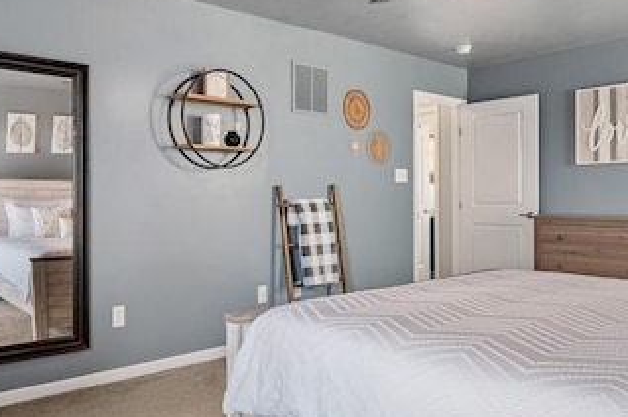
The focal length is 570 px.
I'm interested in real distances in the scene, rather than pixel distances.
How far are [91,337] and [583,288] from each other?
2.56m

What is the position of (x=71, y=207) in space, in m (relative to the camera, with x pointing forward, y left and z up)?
(3.09, 1.38, 0.01)

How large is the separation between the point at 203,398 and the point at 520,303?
1756 millimetres

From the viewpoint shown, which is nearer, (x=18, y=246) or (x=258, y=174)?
(x=18, y=246)

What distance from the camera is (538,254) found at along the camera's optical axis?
4.92m

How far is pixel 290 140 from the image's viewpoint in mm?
4283

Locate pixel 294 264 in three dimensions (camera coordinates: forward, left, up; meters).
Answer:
(4.17, 0.16, -0.41)

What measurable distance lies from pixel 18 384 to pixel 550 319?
2613 millimetres

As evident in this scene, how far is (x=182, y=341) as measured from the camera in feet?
11.9

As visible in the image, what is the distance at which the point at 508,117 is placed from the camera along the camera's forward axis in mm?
5349

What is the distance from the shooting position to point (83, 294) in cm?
314

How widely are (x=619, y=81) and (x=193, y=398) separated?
4.08m

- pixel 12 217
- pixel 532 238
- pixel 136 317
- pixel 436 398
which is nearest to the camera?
pixel 436 398

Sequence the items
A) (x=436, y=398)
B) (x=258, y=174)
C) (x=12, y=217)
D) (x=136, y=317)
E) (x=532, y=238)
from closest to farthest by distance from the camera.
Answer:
(x=436, y=398) < (x=12, y=217) < (x=136, y=317) < (x=258, y=174) < (x=532, y=238)

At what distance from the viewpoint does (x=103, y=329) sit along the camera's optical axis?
3249 mm

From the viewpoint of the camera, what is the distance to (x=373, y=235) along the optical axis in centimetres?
495

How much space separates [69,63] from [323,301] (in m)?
2.04

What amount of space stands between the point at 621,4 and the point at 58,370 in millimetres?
4210

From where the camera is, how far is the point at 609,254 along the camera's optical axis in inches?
175

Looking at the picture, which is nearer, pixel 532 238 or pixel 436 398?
pixel 436 398

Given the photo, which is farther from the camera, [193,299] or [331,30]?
[331,30]

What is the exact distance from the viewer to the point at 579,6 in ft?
13.0

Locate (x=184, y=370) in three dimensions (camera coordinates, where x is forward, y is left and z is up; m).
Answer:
(3.54, 0.84, -1.03)
